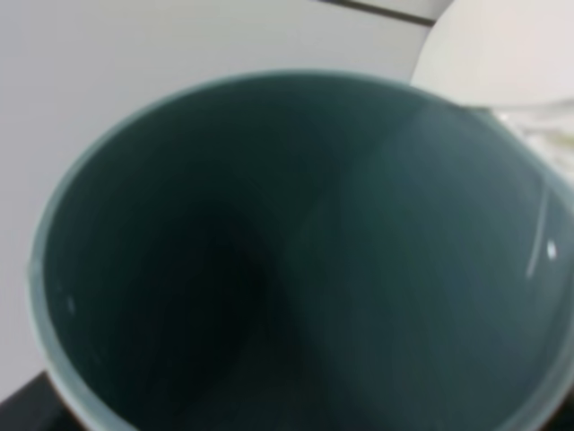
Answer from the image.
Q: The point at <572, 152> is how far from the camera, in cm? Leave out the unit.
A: 22.8
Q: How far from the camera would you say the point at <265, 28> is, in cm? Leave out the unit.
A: 33.2
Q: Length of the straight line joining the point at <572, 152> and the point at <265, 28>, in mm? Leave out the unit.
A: 188
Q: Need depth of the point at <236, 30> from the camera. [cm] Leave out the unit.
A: 32.6
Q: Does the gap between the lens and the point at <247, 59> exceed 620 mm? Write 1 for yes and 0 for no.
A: 0
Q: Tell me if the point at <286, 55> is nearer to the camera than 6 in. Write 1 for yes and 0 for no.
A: 0
